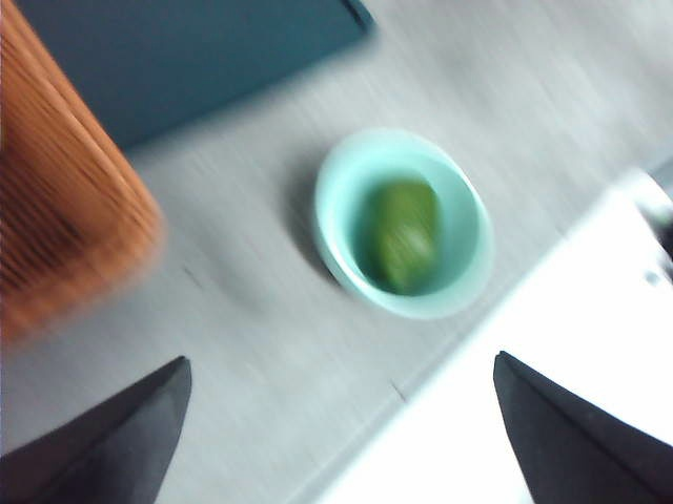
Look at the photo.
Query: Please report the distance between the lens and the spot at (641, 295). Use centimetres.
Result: Somewhere near 44.2cm.
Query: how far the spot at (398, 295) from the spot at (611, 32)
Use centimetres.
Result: The distance is about 47.3cm.
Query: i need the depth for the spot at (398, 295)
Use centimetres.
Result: About 31.3cm.
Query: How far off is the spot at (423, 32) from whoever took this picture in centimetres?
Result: Approximately 44.7cm.
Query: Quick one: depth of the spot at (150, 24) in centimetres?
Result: It's roughly 34.6cm from the lens.
